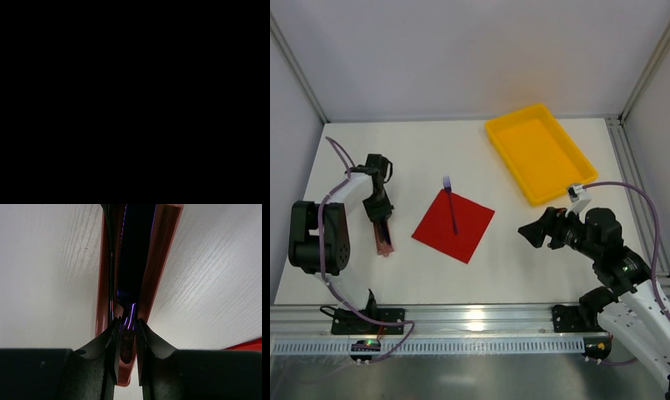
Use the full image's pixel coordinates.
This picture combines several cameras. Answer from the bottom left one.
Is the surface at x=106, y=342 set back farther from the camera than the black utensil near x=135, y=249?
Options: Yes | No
No
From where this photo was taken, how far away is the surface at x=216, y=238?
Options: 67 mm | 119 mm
119 mm
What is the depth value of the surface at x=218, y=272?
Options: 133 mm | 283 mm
133 mm
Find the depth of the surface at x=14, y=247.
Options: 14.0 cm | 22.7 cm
14.0 cm
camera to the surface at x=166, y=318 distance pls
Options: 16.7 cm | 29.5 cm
16.7 cm
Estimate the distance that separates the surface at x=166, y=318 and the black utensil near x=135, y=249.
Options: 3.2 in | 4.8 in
3.2 in
